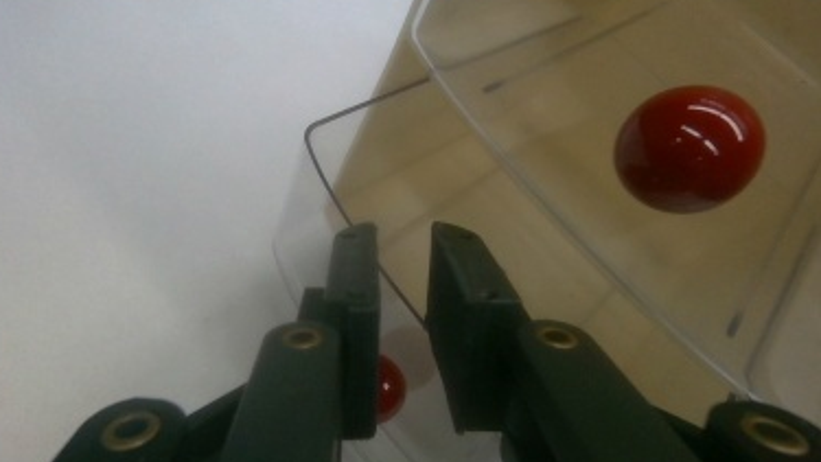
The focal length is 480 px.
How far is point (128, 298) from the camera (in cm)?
16.8
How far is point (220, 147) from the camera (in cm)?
21.3
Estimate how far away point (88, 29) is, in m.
0.224
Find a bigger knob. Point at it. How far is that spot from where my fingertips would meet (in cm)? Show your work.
Where the fingertips would meet: at (398, 257), depth: about 11.2 cm
Bigger knob: at (688, 147), depth: about 6.2 cm
Ahead = object depth - fingertip depth = 6.2 - 11.2 = -5.0 cm
Right of the fingertips: about 3.4 cm
Down from the fingertips: about -1.7 cm
Total distance = sqrt(ahead^2 + right^2 + down^2) = sqrt((-5.0)^2 + 3.4^2 + (-1.7)^2) = 6.3 cm
